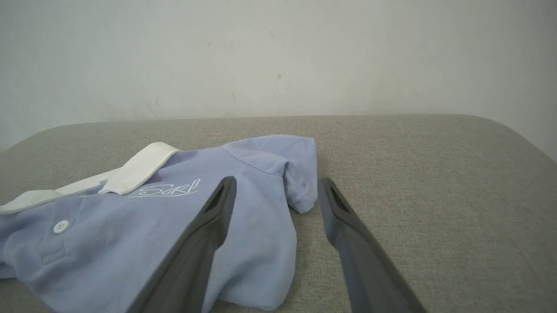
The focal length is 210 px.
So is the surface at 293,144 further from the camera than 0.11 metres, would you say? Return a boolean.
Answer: True
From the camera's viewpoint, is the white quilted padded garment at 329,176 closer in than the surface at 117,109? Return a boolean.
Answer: No white quilted padded garment visible.
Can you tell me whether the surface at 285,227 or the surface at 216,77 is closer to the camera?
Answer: surface at 285,227
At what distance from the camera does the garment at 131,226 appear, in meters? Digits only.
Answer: 0.179
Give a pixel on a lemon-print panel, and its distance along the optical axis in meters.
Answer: Lemon-print panel not found.
